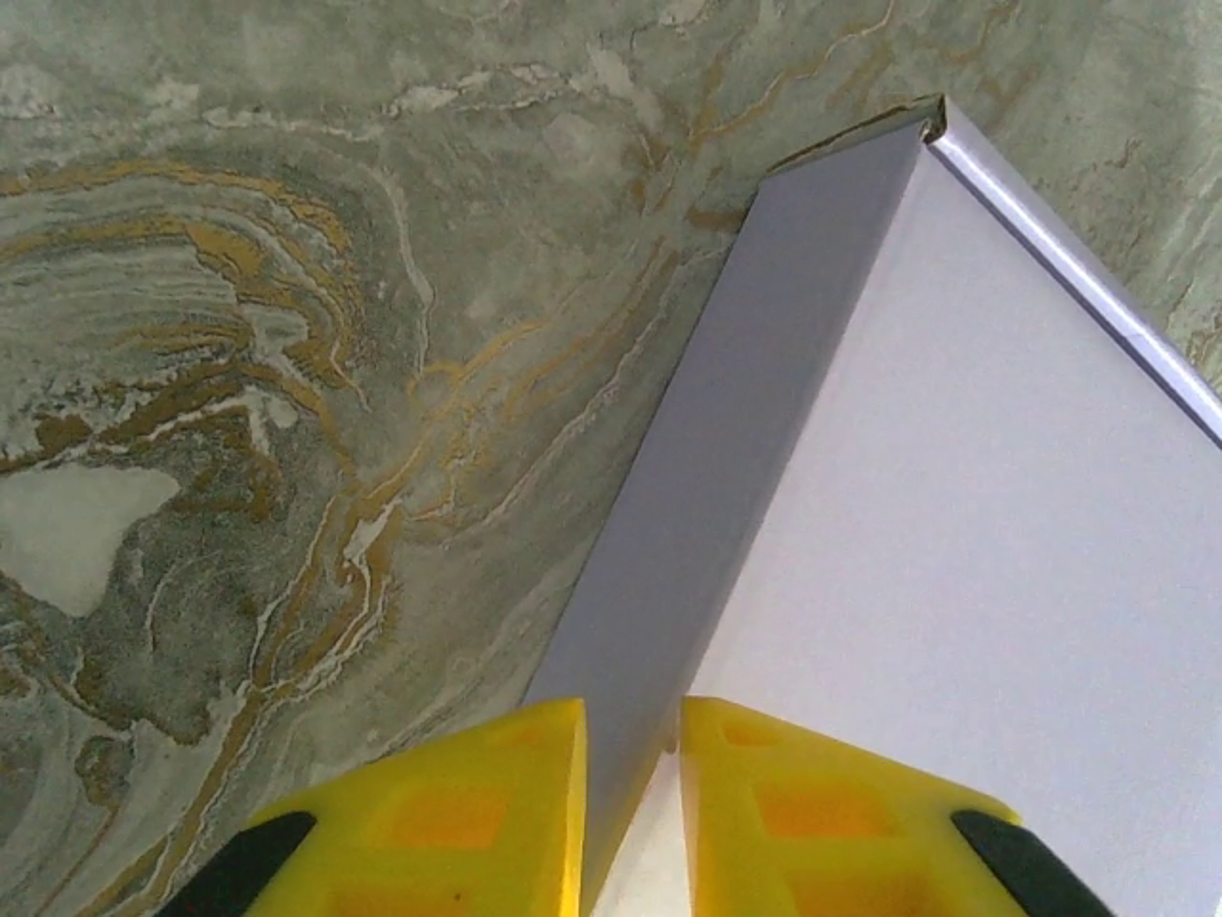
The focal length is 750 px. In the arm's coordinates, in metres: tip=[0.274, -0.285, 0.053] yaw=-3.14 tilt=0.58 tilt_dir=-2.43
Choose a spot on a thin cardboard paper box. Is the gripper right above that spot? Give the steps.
Thin cardboard paper box: pixel (913, 524)
Where the gripper would land: (603, 716)
Offset right in the image ≈ 0.047 m
Offset up in the image ≈ 0.023 m
Image right, in the arm's axes = (cos(yaw), sin(yaw)) = (cos(-3.14), sin(-3.14)) = (-1.000, -0.002)
Image up, in the arm's axes = (-sin(yaw), cos(yaw)) = (0.002, -1.000)
Move = offset right · image right + offset up · image up = 0.047 · (-1.000, -0.002) + 0.023 · (0.002, -1.000) = (-0.047, -0.023) m
New position = tip + move = (0.274, -0.285) + (-0.047, -0.023) = (0.227, -0.308) m
Length of the move = √((-0.047)² + (-0.023)²) = 0.052 m
Lined up (within 0.02 m)? 0.052 ≥ 0.02, so no
